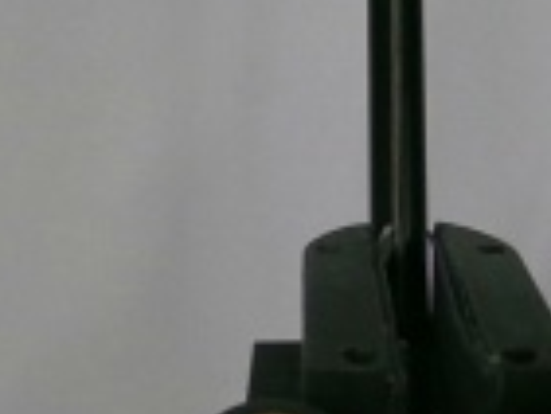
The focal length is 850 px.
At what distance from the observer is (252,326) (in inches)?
6.93

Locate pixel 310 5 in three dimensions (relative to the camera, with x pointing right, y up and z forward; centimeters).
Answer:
(0.8, 4.4, 18.8)

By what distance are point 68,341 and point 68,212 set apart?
28 millimetres

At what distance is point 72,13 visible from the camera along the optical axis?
0.199 m

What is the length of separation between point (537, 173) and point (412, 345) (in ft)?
0.290

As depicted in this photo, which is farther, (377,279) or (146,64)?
(146,64)

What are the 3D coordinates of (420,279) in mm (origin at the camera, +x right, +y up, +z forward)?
(17, -8, 96)

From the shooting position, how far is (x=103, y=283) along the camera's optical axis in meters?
0.184

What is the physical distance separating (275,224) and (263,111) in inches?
0.99

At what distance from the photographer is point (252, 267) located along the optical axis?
0.586ft

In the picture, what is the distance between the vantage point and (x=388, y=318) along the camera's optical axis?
0.273 ft

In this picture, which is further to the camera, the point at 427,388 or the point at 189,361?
the point at 189,361

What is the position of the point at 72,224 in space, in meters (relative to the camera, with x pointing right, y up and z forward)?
(-0.044, -0.004, 0.188)

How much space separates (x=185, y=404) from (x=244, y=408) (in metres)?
0.105

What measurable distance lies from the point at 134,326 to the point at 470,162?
0.258ft

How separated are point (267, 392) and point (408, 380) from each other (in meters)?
0.017

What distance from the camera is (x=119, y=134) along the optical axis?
0.190 metres

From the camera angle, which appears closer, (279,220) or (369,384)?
(369,384)

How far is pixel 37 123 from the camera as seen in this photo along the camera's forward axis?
0.195 m

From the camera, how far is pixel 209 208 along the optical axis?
183 millimetres

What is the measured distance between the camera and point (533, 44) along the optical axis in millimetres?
177
